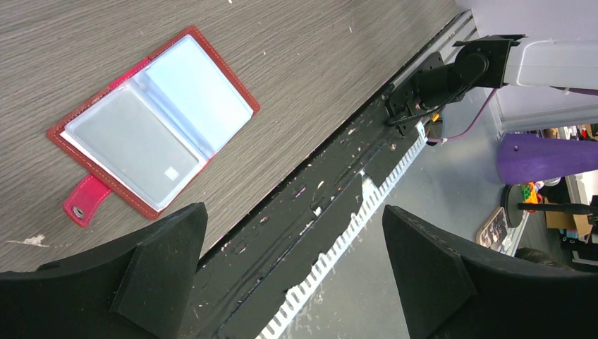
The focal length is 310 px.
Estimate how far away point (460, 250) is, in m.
0.085
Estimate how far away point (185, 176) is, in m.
0.278
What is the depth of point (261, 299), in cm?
32.8
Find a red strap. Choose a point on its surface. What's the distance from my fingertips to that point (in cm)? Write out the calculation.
Where the fingertips would meet: at (292, 208), depth: about 14.9 cm
Red strap: at (90, 193), depth: about 23.7 cm
Ahead = object depth - fingertip depth = 23.7 - 14.9 = 8.8 cm
Right of the fingertips: about -16.0 cm
Down from the fingertips: about 0.0 cm
Straight-line distance = sqrt(ahead^2 + right^2 + down^2) = sqrt(8.8^2 + (-16.0)^2 + 0.0^2) = 18.3 cm
